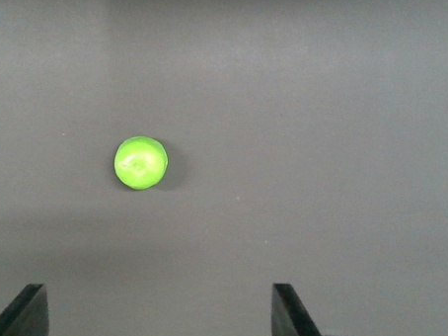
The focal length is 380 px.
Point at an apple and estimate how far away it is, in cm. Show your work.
Position in the image: (141, 163)
Opposite edges: (128, 187), (152, 138)
Size in the image = √((152 − 128)² + (187 − 138)²) = 55 px
Physical size ≈ 7.9 cm
Depth = focal length × physical size / size in the image = 380 × 7.9 / 55 = 54.6 cm
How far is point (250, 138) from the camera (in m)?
0.60
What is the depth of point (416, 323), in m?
0.64
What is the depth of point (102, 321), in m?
0.65
